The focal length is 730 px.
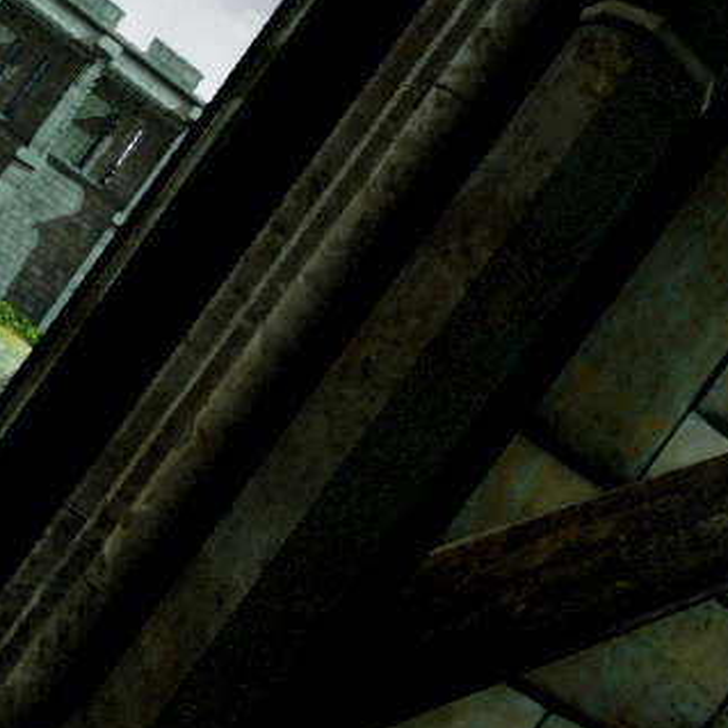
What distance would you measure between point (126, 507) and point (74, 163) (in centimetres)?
2628

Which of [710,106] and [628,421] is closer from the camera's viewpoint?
[710,106]

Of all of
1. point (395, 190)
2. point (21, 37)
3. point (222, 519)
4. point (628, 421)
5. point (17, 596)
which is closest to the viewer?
point (395, 190)

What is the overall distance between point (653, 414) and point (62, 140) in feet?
86.4

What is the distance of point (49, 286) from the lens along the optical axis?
81.4ft

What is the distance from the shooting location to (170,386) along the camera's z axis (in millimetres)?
1084

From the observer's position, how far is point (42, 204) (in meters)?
24.2

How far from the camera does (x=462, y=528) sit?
1372 mm

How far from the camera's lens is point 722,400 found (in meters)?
1.48

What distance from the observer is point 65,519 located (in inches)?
42.9

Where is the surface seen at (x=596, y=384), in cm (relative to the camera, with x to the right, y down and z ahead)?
(43, 3, 138)

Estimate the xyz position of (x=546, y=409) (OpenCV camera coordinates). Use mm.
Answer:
(328, 79, 1362)

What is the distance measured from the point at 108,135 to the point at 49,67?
2855 millimetres

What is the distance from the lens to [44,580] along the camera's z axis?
3.58 feet

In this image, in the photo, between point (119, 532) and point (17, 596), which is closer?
point (119, 532)

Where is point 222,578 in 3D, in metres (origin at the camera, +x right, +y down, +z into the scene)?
(-0.19, 0.28, 0.97)

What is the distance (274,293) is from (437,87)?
0.36 m

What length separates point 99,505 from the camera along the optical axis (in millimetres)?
1085

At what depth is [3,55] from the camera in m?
22.8

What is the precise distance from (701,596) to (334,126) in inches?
49.2

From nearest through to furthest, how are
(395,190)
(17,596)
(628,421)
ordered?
(395,190) → (17,596) → (628,421)

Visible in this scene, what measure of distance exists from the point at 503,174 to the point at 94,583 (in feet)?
2.52

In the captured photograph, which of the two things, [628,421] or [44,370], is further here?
[628,421]
